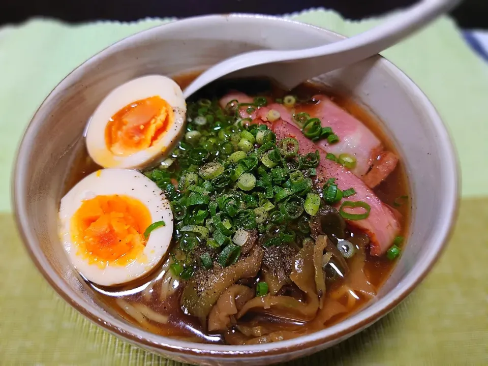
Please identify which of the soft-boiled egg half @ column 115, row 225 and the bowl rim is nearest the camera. The bowl rim.
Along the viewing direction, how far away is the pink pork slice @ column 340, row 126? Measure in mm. ~270 millimeters.
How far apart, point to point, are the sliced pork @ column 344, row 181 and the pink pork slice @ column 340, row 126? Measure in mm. ~34 millimeters.
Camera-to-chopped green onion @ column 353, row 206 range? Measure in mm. ~245 millimeters.
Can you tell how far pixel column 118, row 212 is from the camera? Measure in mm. ~244 millimeters.
